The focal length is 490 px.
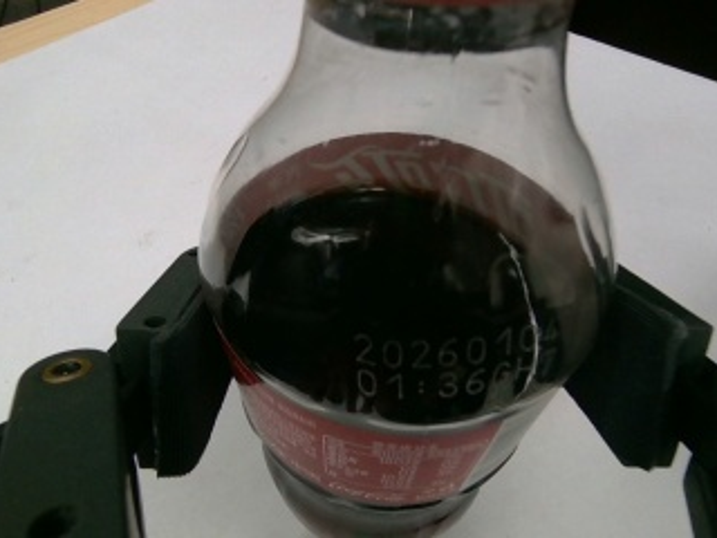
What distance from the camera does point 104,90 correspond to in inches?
13.23

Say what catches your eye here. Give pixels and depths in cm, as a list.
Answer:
- bottle (406,303): 6.3 cm

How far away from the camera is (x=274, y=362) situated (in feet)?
0.226

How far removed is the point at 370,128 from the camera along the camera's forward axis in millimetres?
62

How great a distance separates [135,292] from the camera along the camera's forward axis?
0.775 feet

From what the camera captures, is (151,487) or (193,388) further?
(151,487)

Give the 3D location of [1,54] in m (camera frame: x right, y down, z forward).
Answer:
(-0.287, -0.172, 0.385)

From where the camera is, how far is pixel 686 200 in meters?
0.297

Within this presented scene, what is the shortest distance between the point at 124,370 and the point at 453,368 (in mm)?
50

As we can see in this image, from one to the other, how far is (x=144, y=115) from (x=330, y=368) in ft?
1.028

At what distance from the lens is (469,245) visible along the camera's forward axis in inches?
2.47

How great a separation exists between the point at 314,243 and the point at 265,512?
152mm

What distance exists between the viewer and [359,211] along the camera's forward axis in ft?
0.206

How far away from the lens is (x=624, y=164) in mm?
315

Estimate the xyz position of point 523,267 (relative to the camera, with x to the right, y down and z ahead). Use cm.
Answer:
(2.2, 0.0, 6.5)

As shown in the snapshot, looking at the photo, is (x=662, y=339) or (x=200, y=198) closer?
(x=662, y=339)

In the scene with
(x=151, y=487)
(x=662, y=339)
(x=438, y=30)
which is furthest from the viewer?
(x=151, y=487)

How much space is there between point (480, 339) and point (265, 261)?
0.102 ft
